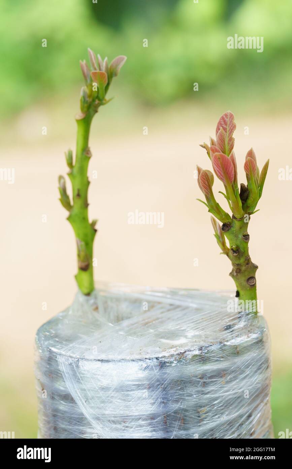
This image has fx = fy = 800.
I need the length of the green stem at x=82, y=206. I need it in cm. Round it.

9 cm

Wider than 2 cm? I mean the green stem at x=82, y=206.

no

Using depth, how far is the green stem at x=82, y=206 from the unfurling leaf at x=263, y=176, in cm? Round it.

9 cm

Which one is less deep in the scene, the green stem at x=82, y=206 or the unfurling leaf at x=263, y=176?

the unfurling leaf

